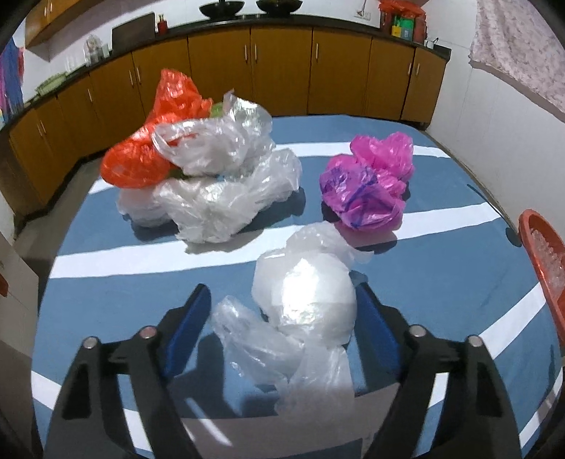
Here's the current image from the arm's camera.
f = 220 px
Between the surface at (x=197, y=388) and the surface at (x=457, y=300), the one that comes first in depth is the surface at (x=197, y=388).
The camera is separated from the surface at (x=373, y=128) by 0.306 m.
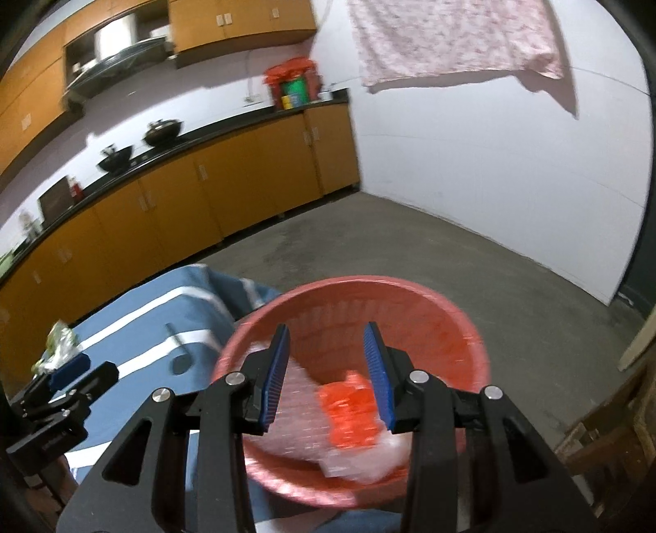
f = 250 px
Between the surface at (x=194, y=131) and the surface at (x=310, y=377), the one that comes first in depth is the surface at (x=310, y=377).
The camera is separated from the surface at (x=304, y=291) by 0.328 m.
